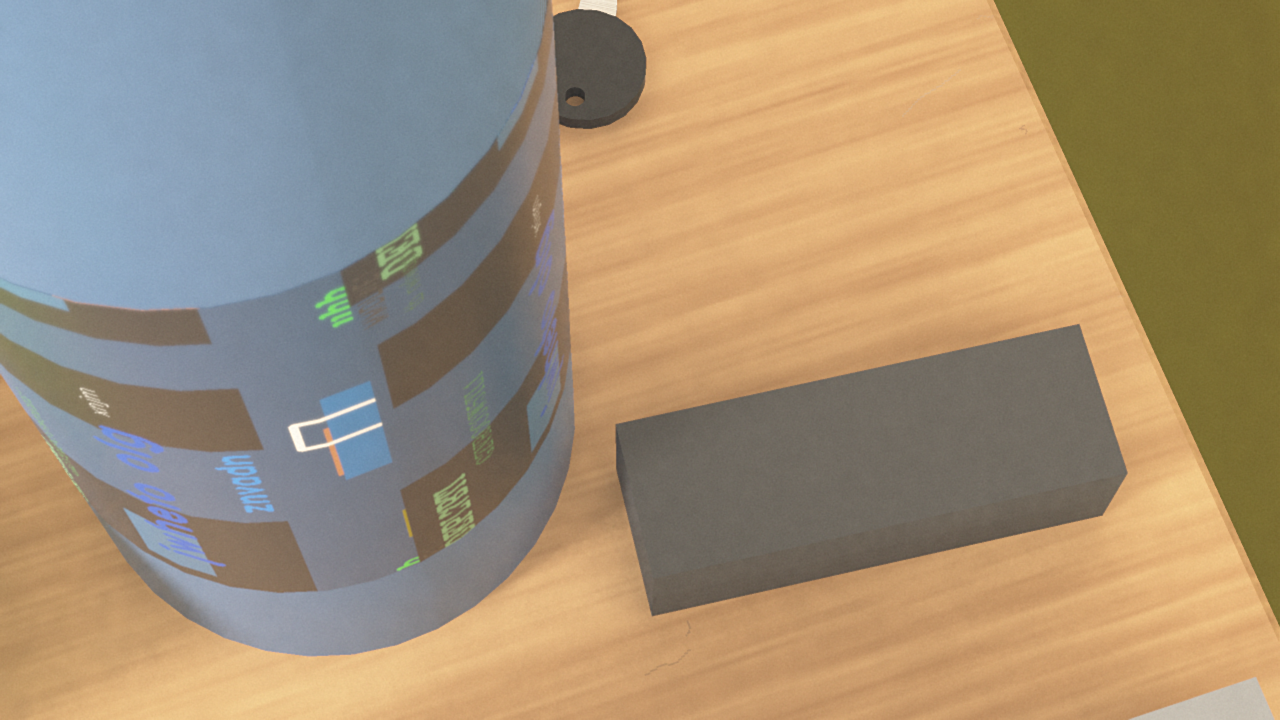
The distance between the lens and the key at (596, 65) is 45.5 centimetres.
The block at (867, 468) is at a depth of 40.5 centimetres.
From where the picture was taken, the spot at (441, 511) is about 36.6 centimetres away.
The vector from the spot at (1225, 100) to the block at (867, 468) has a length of 46.8 centimetres.
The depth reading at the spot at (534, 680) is 41.5 centimetres.
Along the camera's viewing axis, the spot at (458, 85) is 25.9 centimetres out.
